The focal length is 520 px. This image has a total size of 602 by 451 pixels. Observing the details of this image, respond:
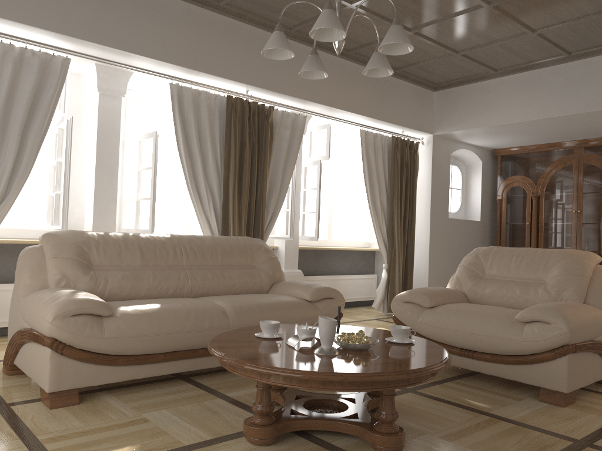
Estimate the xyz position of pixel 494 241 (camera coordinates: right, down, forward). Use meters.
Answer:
(2.86, 0.23, 7.73)

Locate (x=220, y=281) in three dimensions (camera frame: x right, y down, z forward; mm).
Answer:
(-589, 412, 3824)

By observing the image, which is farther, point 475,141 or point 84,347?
point 475,141

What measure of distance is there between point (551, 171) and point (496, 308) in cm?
422

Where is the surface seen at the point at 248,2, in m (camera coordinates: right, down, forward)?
(-0.44, -1.91, 4.45)

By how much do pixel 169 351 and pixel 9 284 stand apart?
204 cm

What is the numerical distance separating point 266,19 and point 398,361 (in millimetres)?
3629

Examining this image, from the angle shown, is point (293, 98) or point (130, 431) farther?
point (293, 98)

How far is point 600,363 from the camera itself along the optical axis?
327cm

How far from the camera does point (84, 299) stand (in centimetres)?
273

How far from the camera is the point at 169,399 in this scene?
2838 millimetres

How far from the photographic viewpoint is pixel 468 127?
6.32 metres

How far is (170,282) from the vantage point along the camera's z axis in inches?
140

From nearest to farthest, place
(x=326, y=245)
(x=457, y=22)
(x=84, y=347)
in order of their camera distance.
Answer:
1. (x=84, y=347)
2. (x=457, y=22)
3. (x=326, y=245)

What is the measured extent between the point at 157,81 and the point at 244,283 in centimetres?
216

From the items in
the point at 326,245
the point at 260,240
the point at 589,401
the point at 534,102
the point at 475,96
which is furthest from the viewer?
the point at 326,245

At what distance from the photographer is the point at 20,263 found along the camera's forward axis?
3257 millimetres

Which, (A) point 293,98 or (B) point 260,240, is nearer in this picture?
(B) point 260,240

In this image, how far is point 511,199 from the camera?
7.38 m

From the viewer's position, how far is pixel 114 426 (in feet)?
7.90

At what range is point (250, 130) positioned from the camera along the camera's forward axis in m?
4.99

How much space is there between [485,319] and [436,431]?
1062 mm

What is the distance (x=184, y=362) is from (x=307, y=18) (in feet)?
10.6
